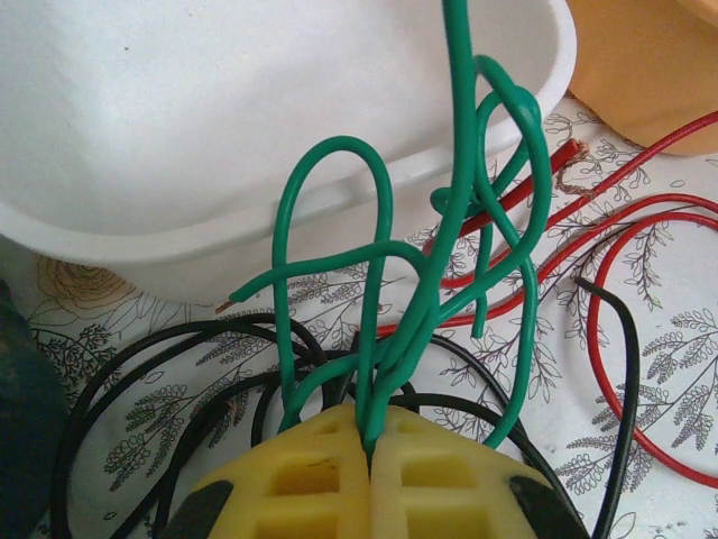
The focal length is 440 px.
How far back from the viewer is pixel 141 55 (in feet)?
0.62

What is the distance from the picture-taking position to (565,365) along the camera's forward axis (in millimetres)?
148

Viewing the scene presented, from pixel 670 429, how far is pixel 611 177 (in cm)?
9.6

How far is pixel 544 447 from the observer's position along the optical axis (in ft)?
0.45

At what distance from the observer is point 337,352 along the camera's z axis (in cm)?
14.4

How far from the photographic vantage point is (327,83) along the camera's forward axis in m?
0.19

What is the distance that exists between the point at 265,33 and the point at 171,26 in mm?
43

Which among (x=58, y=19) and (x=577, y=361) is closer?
(x=577, y=361)

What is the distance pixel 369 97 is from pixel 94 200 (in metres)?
0.12

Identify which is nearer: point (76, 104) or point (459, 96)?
point (459, 96)

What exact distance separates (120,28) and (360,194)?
17.2 cm

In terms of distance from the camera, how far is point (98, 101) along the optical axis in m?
0.18

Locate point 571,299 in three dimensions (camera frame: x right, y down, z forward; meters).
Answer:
(0.076, 0.011, 0.158)

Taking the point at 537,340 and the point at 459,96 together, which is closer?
the point at 459,96

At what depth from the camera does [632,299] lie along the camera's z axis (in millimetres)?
159

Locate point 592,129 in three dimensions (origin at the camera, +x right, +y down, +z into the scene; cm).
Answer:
(10.1, -6.2, 19.0)

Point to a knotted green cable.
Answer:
[449,224]

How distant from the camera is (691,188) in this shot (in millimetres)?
181
